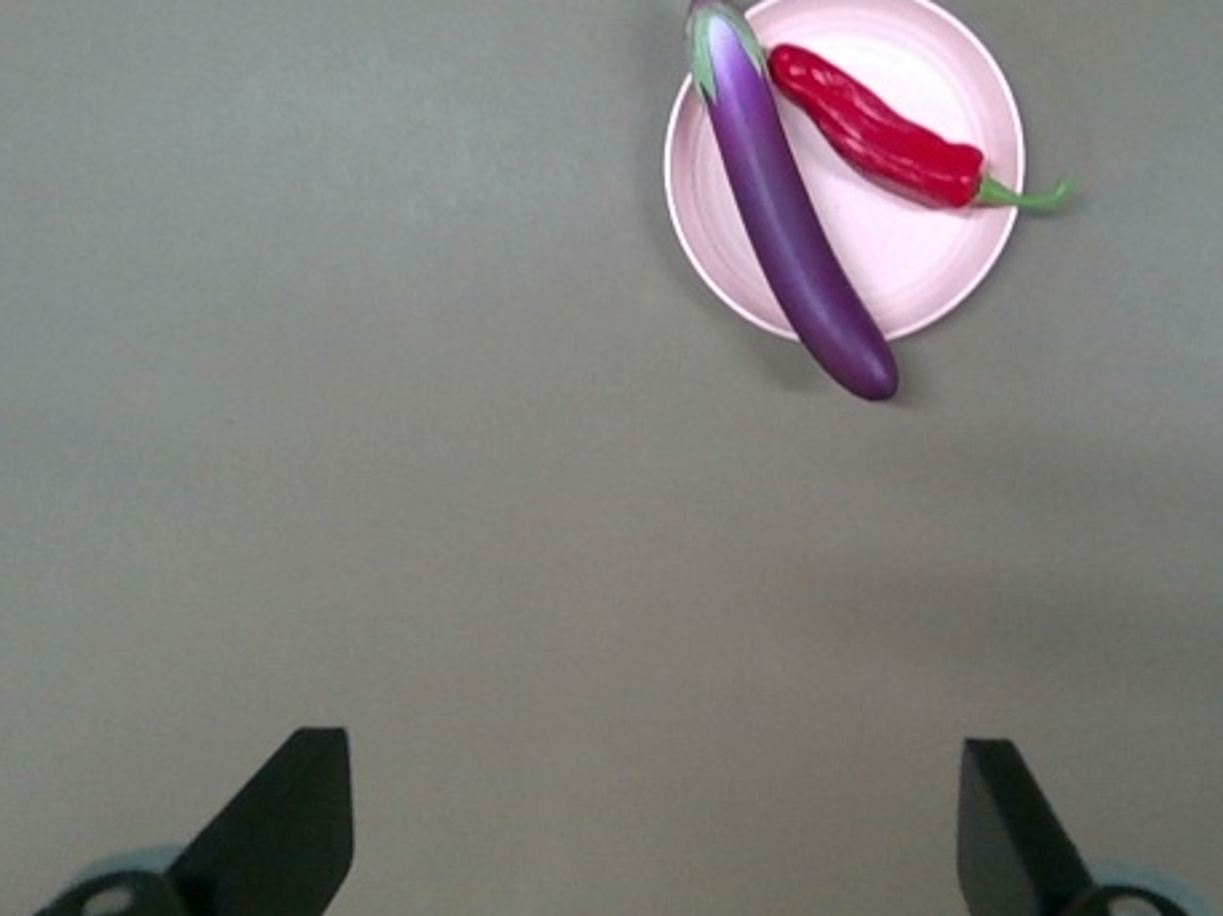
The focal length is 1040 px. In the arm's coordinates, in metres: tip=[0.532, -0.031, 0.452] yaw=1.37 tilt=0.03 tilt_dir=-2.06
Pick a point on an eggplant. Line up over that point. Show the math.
Eggplant: pixel (815, 295)
Spot straight below the gripper: (726, 450)
Error right in the picture ≈ 0.050 m
Error up in the picture ≈ 0.089 m
Picture right, in the arm's axes = (cos(yaw), sin(yaw)) = (cos(1.37), sin(1.37)) = (0.199, 0.980)
Picture up, in the arm's axes = (-sin(yaw), cos(yaw)) = (-0.980, 0.199)
Move = error right × picture right + error up × picture up = 0.050 × (0.199, 0.980) + 0.089 × (-0.980, 0.199) = (-0.077, 0.067) m
New position = tip + move = (0.532, -0.031) + (-0.077, 0.067) = (0.455, 0.036) m
Distance to move = √((-0.077)² + 0.067²) = 0.102 m
Lined up already (within 0.02 m)? 0.102 ≥ 0.02, so no
